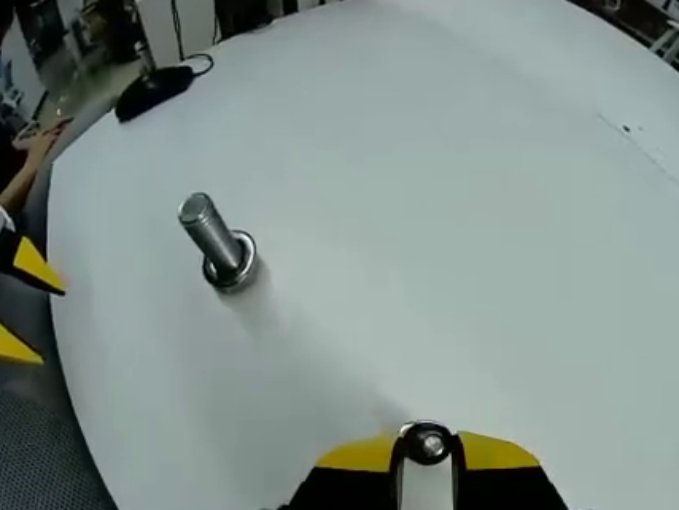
(1) Say which is nearer to the lens: pixel (215, 272) or pixel (372, 202).
Solution: Pixel (215, 272)
(2) Report the depth value at pixel (517, 245). In centimetres, please.
Solution: 20.3 centimetres
(3) What distance separates pixel (252, 348) from the camera (centimetres)?
Solution: 18.6 centimetres
(4) Does pixel (379, 432) sit beyond the 30 centimetres mark from the camera? True or false?
Solution: False
(5) Tell me if pixel (361, 65) is nearer to the camera than 46 centimetres. True or false?
Solution: True
(6) Along the viewing direction, how far away is pixel (379, 46) (centimetres)?
Solution: 35.4 centimetres
(7) How far is pixel (361, 65) away from pixel (379, 432) (centimetres)?
Solution: 34.7 centimetres
